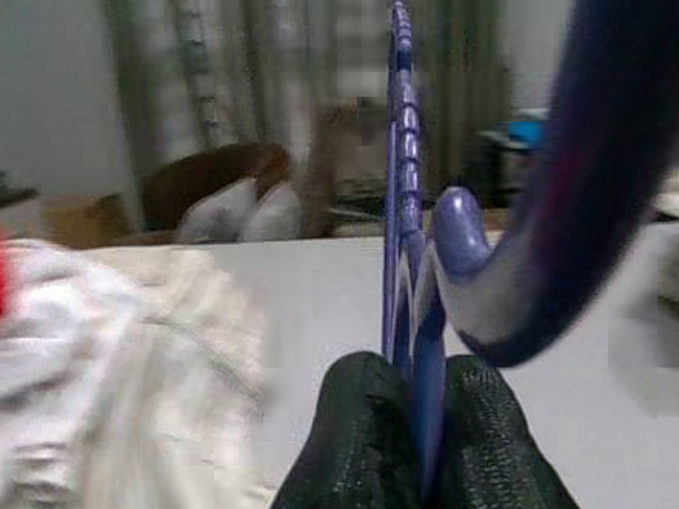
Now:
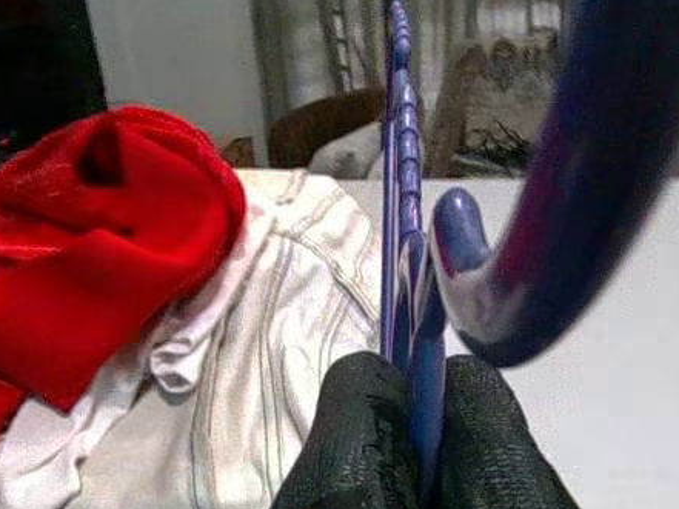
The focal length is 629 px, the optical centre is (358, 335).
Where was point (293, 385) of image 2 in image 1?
[175, 481]
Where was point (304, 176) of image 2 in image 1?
[171, 250]
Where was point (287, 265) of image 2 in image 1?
[158, 351]
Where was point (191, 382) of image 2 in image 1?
[63, 489]
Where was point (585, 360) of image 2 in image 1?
hidden
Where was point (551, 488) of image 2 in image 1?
on the gripper
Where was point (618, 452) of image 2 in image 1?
out of view
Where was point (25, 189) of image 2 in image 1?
out of view
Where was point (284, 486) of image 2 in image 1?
on the gripper
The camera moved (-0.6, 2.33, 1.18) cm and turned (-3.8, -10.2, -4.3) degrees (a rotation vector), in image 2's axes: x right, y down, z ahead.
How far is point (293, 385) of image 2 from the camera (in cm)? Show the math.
Same point in image 1: (175, 481)
Lens distortion: small
With the camera's turn undone = (175, 481) rotated by (3.8, 10.2, 4.3) degrees = (285, 424)
Shift in y = 424 - 385 = 39 px
Pixels from centre = 424 - 335 = 89 px
Depth = (focal length * move down - pixels from centre * move ahead) / shift = (629 * 2.33 - 89 * 1.18) / 39 = (1465.57 - 105.02) / 39 = 1360.55 / 39 = 34.9 cm
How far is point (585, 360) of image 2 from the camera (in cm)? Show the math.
Same point in image 1: hidden, so can't triangulate
Depth ≈ 41.5 cm
